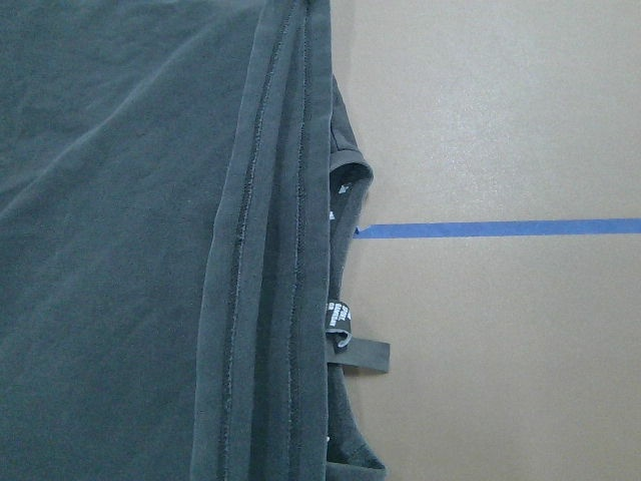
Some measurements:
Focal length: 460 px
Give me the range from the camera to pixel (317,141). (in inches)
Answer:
Roughly 13 inches.
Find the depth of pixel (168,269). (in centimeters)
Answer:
Estimated at 30 centimeters.
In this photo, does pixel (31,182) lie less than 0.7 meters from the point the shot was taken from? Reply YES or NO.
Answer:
YES.
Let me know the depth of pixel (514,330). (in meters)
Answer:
0.27 meters.
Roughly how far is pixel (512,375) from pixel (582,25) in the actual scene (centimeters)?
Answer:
approx 27 centimeters
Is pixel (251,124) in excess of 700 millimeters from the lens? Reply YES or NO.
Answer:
NO.
